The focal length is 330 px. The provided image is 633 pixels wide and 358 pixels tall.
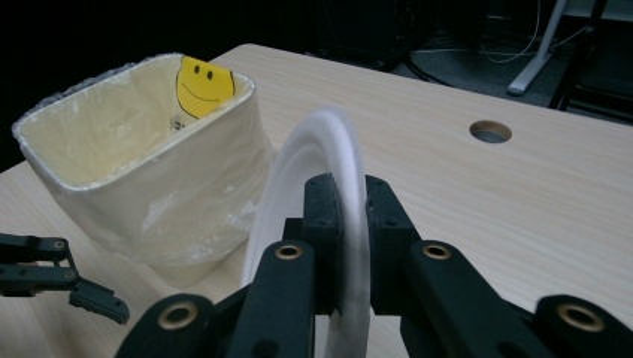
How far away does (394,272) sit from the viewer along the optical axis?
0.249ft

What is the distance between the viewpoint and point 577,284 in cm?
25.9

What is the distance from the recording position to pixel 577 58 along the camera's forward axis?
898mm

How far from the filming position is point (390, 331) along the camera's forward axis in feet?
0.818

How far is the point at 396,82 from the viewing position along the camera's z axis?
0.524 metres

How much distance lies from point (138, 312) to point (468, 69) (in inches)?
73.47

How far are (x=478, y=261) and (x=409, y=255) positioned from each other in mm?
252

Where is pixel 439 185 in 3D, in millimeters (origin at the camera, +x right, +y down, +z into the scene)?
(134, 8, 351)

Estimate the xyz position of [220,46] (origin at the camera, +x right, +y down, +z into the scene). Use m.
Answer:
(-0.428, -0.589, 1.445)

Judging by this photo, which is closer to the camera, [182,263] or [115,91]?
[182,263]

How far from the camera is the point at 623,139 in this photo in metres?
0.369

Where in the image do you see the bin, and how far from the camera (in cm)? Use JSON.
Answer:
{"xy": [141, 172], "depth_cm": 20.8}

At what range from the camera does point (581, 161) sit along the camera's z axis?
0.352 m

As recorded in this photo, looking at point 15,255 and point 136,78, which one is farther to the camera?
point 136,78

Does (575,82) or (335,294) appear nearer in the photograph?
(335,294)

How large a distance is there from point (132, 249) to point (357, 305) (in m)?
0.214

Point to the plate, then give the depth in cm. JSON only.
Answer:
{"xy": [347, 197], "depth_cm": 8.6}

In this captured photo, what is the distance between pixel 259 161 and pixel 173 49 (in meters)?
1.193

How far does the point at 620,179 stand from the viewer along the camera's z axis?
1.080 feet
